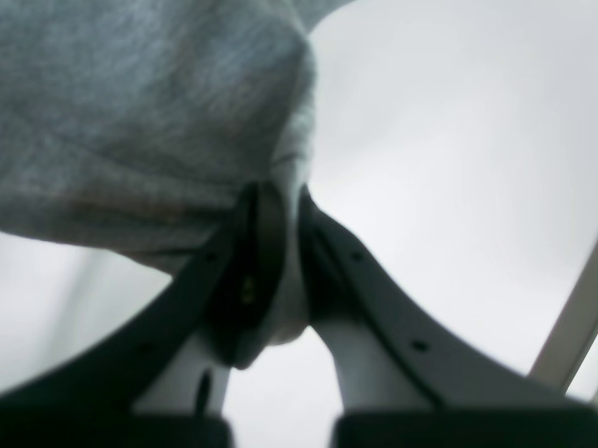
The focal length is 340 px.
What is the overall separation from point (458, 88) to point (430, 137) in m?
0.038

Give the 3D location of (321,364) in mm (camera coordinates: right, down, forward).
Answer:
(16, 103, 252)

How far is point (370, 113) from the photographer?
8.48 inches

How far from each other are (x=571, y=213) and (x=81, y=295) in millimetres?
405

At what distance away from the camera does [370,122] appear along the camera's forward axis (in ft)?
0.712

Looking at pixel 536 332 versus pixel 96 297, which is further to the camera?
pixel 536 332

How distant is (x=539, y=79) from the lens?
26.7 cm

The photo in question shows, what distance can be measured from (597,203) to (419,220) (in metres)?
0.223

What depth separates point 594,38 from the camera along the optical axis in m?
0.281

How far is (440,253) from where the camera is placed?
0.897ft

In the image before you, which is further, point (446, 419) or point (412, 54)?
point (412, 54)

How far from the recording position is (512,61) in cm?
25.1

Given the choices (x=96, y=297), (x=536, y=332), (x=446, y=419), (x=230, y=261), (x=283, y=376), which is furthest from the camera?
(x=536, y=332)

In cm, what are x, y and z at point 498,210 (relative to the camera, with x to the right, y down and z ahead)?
(16.5, -1.1, 28.9)

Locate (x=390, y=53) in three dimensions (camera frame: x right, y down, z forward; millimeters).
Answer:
(56, -104, 211)

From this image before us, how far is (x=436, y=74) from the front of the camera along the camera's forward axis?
228 millimetres

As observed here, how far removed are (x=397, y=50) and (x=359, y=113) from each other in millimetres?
44

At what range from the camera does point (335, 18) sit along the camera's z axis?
0.191m

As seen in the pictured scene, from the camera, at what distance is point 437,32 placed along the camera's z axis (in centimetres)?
22.0

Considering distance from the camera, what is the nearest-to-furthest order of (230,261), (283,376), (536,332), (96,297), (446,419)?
(446,419), (230,261), (96,297), (283,376), (536,332)

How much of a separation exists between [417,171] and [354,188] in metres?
0.052

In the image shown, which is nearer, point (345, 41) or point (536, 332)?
point (345, 41)

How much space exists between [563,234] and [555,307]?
8.3cm
